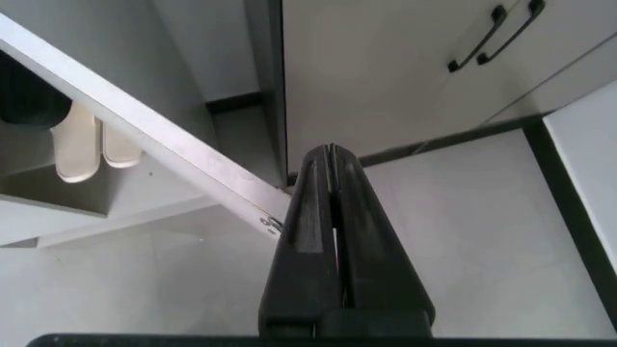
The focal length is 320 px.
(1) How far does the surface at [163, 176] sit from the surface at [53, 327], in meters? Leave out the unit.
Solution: 0.598
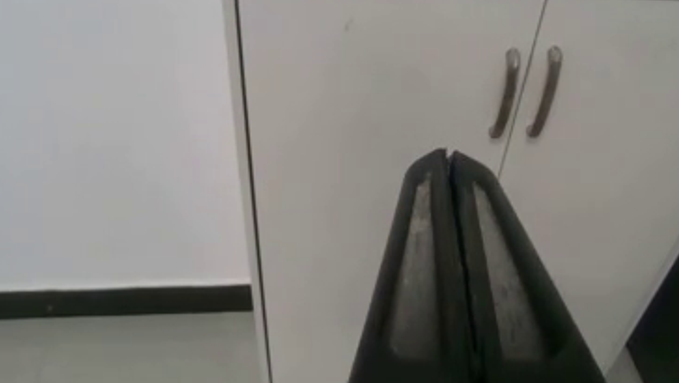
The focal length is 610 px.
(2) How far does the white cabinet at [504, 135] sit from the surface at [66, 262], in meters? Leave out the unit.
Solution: 0.791
